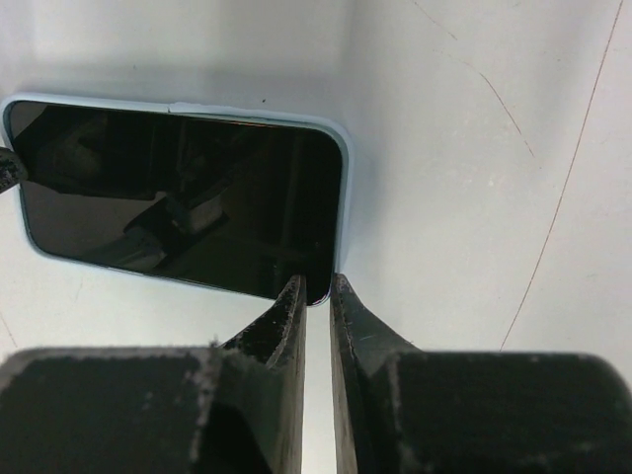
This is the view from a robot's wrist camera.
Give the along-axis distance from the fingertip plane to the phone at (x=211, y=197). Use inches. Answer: Approx. 1.2 inches.
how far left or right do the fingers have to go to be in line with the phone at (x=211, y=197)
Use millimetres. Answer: 43 millimetres to the left.
